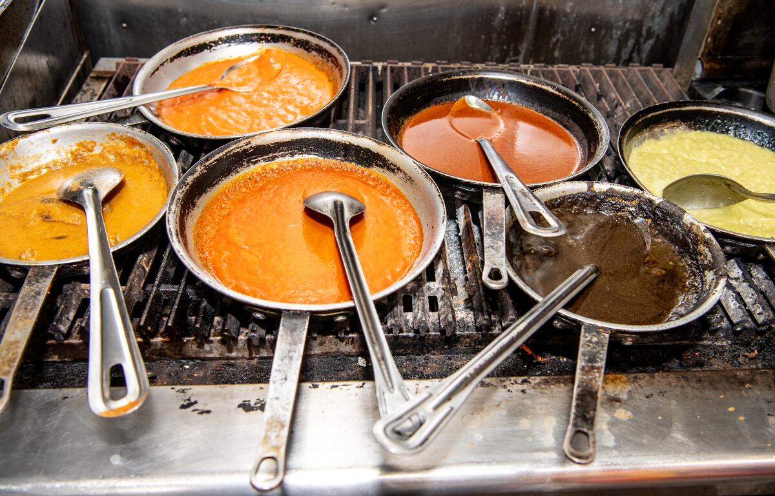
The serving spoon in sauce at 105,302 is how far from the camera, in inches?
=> 18.1 in.
